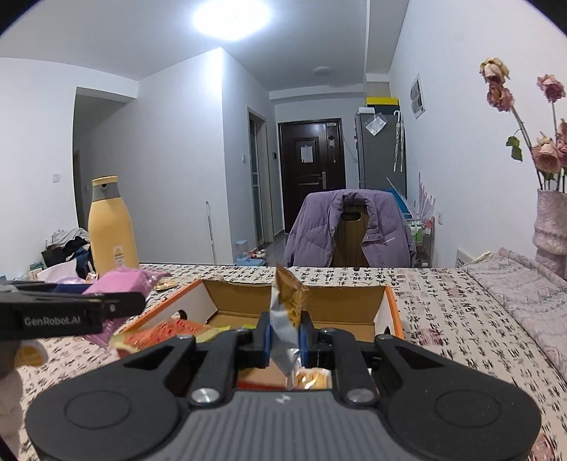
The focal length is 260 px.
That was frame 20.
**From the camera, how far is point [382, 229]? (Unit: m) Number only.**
1.13

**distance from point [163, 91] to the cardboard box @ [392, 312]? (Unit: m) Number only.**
3.52

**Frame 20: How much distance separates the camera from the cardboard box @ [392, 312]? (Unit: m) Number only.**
0.31

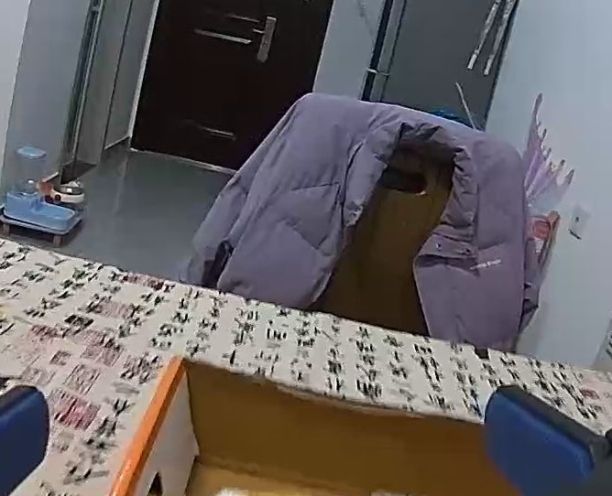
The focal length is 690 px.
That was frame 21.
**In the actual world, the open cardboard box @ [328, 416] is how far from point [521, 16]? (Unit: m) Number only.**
2.79

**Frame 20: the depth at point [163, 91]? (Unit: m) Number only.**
2.57

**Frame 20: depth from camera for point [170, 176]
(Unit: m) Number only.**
2.84

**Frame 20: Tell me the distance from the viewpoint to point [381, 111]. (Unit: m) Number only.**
2.62

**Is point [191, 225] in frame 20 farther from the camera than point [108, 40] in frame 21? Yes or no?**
no

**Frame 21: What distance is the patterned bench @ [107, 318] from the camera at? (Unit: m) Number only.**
0.55

